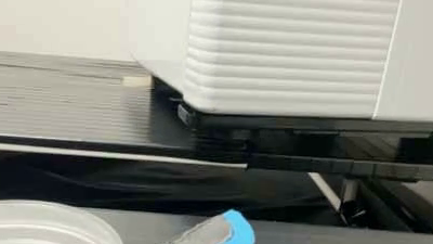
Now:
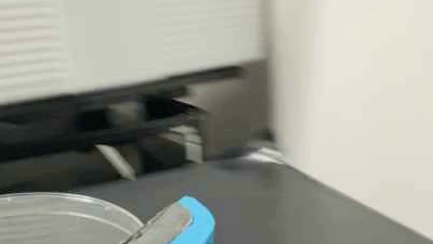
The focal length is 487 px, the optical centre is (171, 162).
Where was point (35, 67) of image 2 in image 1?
[349, 86]
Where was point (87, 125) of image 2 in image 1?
[358, 150]
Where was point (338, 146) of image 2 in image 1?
out of view
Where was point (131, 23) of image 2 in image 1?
out of view
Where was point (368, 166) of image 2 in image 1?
out of view
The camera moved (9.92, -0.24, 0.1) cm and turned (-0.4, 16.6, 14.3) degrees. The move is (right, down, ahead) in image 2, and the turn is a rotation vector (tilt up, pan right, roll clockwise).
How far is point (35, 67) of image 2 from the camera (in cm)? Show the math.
Same point in image 1: (349, 86)
Lens distortion: small
With the camera's turn undone = (349, 86) rotated by (0.4, -16.6, -14.3) degrees = (179, 64)
Shift in x = 179 - 35 = 144 px
Pixels from centre = 179 - 171 = 8 px
Depth = (focal length × move right - pixels from centre × move ahead) / shift = (487 × 9.92 - 8 × 0.1) / 144 = (4831.04 - 0.8) / 144 = 4830.24 / 144 = 33.5 cm
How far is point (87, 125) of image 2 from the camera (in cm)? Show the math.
Same point in image 1: (358, 150)
Lens distortion: small
With the camera's turn undone = (358, 150) rotated by (0.4, -16.6, -14.3) degrees = (201, 121)
Shift in x = 201 - 87 = 114 px
Pixels from centre = 201 - 171 = 30 px
Depth = (focal length × move right - pixels from centre × move ahead) / shift = (487 × 9.92 - 30 × 0.1) / 114 = (4831.04 - 3) / 114 = 4828.04 / 114 = 42.4 cm
